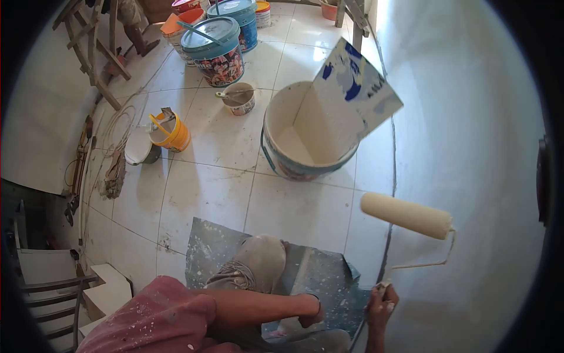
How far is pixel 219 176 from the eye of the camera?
0.890m

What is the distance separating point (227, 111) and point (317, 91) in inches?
23.04

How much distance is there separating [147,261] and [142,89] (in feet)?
4.540

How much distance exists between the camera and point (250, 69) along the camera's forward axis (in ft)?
3.402

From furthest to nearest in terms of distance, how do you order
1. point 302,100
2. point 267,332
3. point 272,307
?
point 267,332 → point 302,100 → point 272,307

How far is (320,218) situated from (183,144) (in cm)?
81.9

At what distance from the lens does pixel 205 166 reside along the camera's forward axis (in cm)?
90.6

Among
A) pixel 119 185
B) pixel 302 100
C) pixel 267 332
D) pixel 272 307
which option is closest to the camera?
pixel 272 307

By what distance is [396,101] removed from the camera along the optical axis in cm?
33.1

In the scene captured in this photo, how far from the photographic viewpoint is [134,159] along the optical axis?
0.781m

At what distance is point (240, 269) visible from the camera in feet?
1.135

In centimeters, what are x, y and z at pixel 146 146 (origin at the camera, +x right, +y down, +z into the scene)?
(-70.3, -19.0, 78.0)

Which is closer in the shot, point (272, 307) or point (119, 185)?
point (272, 307)

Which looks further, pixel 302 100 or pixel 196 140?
pixel 196 140

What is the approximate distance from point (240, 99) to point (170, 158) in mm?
533

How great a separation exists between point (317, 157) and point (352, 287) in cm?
70.4

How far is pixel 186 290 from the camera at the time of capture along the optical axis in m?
0.210

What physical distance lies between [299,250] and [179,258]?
65.7 centimetres

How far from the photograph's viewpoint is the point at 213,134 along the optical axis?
93.6cm

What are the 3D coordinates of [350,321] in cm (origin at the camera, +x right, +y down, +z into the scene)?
(43.0, 80.7, 73.9)

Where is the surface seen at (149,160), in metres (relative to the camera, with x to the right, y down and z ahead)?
(-0.784, -0.127, 0.911)

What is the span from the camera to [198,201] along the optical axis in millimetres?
882

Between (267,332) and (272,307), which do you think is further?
(267,332)
